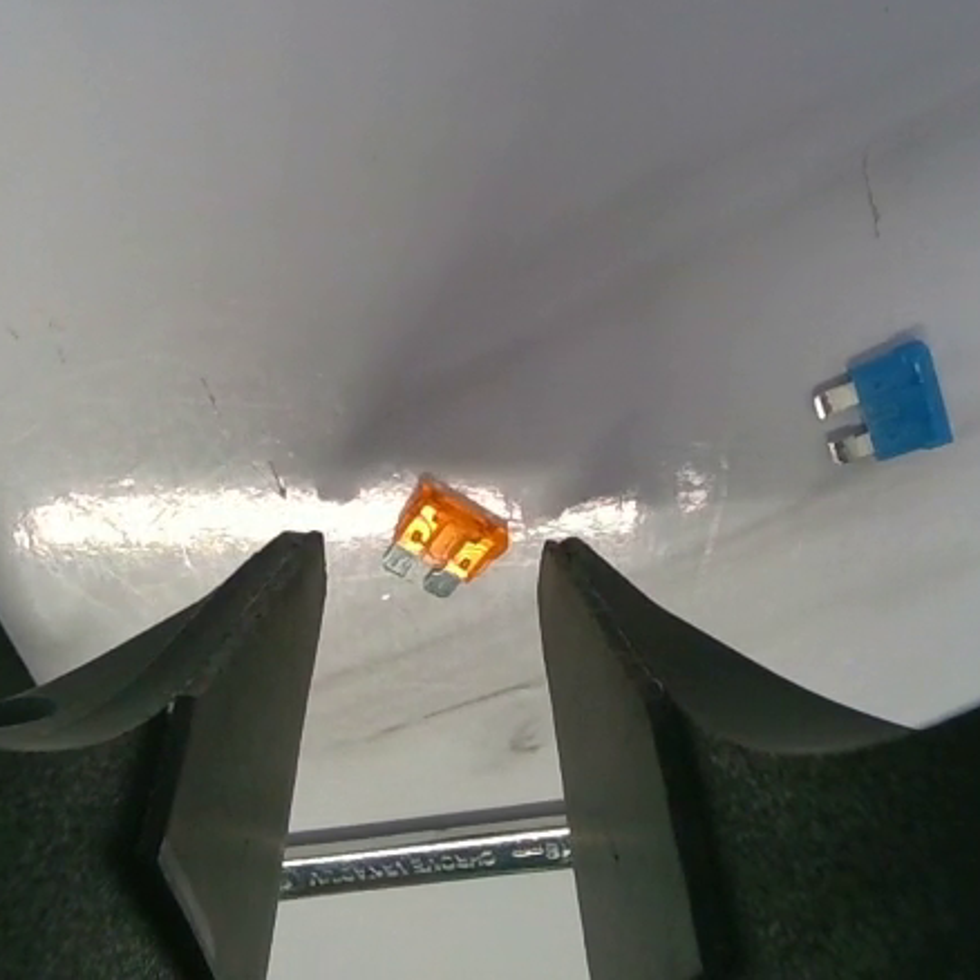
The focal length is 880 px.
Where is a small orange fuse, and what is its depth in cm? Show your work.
Pixel: (448, 533)
Edges: (400, 519), (489, 566)
Size in pixels = sqrt((489 - 400)^2 + (566 - 519)^2) = 101 px
True size ≈ 1.9 cm
Distance = focal length * true size / size in pixels = 880 * 1.9 / 101 = 16.6 cm
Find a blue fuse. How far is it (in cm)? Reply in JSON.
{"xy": [891, 385], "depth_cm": 14.3}
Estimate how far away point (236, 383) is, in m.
0.151
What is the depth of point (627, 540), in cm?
16.1
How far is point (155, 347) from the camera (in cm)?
14.8
